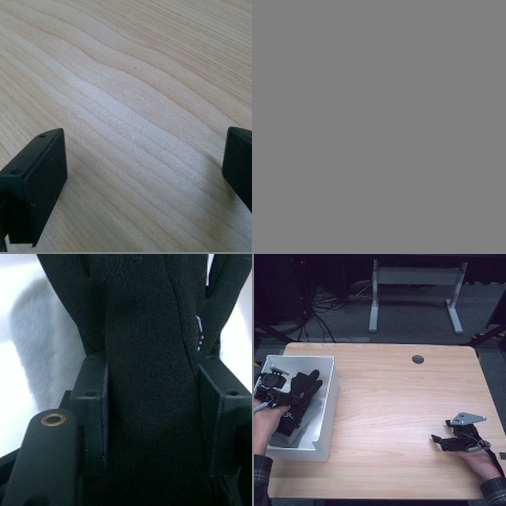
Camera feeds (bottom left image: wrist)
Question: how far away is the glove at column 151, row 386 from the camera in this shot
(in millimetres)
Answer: 90 mm

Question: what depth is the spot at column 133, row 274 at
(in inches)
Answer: 3.6 in

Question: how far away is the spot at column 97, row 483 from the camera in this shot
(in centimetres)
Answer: 9.2 cm

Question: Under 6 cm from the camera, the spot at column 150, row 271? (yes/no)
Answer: no

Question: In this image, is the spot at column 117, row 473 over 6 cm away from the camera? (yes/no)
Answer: yes

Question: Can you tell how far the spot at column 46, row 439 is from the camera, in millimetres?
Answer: 67 mm

